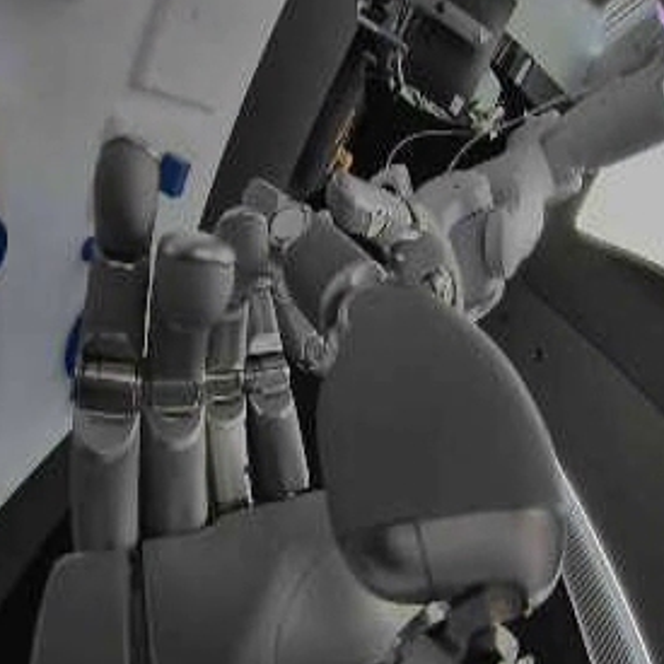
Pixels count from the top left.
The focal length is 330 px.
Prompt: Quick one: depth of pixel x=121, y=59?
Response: 12 cm

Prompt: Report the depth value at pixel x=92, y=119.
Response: 12 cm

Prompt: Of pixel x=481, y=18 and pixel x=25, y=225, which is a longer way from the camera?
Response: pixel x=481, y=18

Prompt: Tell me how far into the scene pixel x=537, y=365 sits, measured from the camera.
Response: 224 cm

